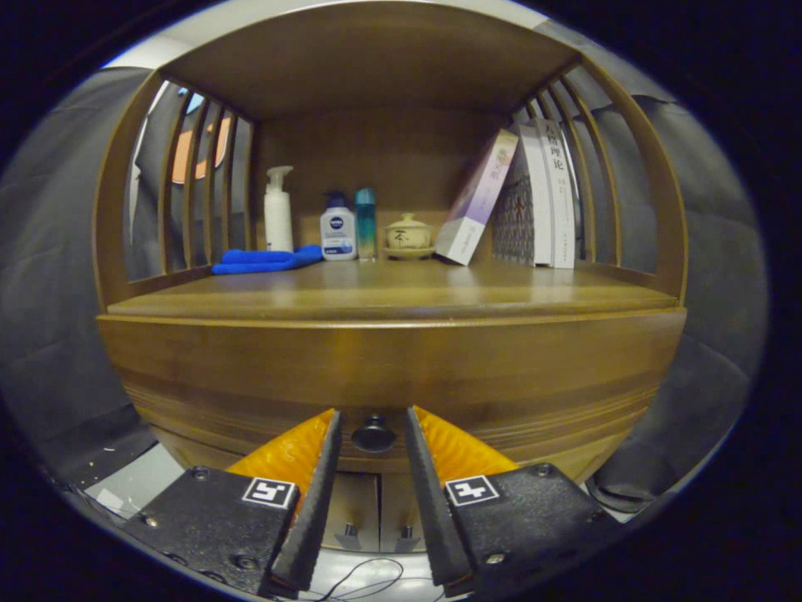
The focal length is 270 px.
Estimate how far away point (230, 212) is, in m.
0.396
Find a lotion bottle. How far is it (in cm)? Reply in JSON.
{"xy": [337, 227], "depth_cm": 44.2}
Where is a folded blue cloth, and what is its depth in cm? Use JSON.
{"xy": [266, 261], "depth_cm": 35.0}
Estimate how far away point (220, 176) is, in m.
0.363
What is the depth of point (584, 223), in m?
0.253
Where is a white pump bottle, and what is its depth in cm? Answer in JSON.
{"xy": [278, 209], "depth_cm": 40.5}
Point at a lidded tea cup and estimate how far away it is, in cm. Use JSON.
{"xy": [408, 236], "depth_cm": 39.4}
